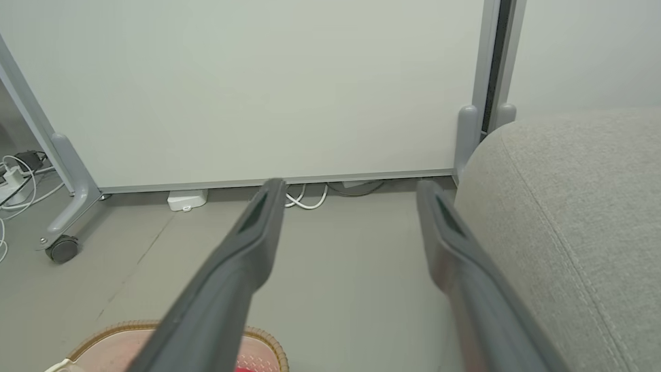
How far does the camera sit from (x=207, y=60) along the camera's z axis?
667 millimetres

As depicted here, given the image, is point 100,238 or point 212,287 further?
point 100,238

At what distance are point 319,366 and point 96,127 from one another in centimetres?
71.7

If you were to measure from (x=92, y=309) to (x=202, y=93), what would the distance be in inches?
19.10

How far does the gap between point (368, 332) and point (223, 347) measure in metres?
0.550

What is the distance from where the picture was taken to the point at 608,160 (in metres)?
0.290

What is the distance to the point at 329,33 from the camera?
61.4 cm

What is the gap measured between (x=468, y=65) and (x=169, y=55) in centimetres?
59.4

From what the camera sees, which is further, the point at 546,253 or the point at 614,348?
the point at 546,253

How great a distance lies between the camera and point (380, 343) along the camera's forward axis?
1.796ft

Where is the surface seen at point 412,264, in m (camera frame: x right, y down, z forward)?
(0.165, 0.160, 0.666)

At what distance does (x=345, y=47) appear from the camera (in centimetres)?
62.7

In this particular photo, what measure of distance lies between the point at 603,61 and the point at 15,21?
3.805ft

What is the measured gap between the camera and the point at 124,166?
84.7 centimetres

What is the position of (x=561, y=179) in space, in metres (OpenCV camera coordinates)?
(0.216, -0.005, 0.294)

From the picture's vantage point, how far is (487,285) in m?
0.066

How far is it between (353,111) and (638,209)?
1.761 ft

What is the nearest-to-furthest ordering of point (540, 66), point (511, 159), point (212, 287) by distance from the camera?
1. point (212, 287)
2. point (511, 159)
3. point (540, 66)

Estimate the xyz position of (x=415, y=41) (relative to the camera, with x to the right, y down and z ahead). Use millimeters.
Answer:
(159, -275, 607)

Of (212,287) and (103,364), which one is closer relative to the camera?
(212,287)

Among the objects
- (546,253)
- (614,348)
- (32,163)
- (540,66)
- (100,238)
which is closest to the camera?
(614,348)

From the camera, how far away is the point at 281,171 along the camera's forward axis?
2.680 ft

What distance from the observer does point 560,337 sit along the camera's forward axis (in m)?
0.216
